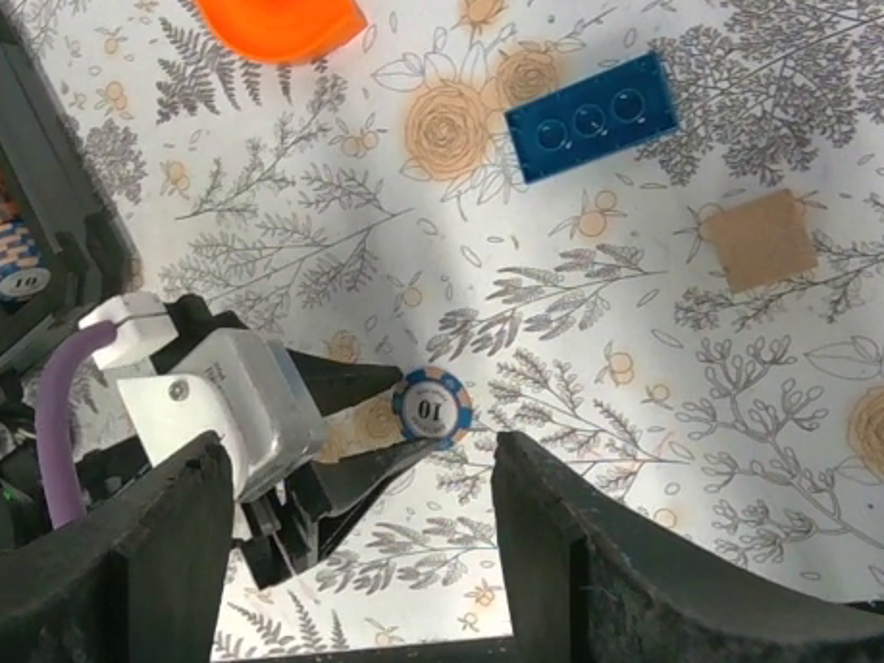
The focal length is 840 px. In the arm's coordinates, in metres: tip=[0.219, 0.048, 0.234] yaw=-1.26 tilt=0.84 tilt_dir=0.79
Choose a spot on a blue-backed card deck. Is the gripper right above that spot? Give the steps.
Blue-backed card deck: pixel (605, 112)
Where the gripper would land: (615, 310)
Error right in the picture ≈ -0.005 m
Error up in the picture ≈ 0.080 m
Picture right, in the arm's axes = (cos(yaw), sin(yaw)) = (cos(-1.26), sin(-1.26)) = (0.306, -0.952)
Picture up, in the arm's axes = (-sin(yaw), cos(yaw)) = (0.952, 0.306)
Move = error right × picture right + error up × picture up = -0.005 × (0.306, -0.952) + 0.080 × (0.952, 0.306) = (0.075, 0.029) m
New position = tip + move = (0.219, 0.048) + (0.075, 0.029) = (0.294, 0.077) m
Distance to move = √(0.075² + 0.029²) = 0.080 m
Lined up (within 0.02 m)? 0.080 ≥ 0.02, so no
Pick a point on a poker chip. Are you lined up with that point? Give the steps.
Poker chip: pixel (428, 396)
Where the gripper would land: (615, 310)
Error right in the picture ≈ -0.085 m
Error up in the picture ≈ -0.045 m
Picture right, in the arm's axes = (cos(yaw), sin(yaw)) = (cos(-1.26), sin(-1.26)) = (0.306, -0.952)
Picture up, in the arm's axes = (-sin(yaw), cos(yaw)) = (0.952, 0.306)
Move = error right × picture right + error up × picture up = -0.085 × (0.306, -0.952) + (-0.045) × (0.952, 0.306) = (-0.069, 0.067) m
New position = tip + move = (0.219, 0.048) + (-0.069, 0.067) = (0.150, 0.115) m
Distance to move = √((-0.069)² + 0.067²) = 0.096 m
Lined up (within 0.02 m)? 0.096 ≥ 0.02, so no
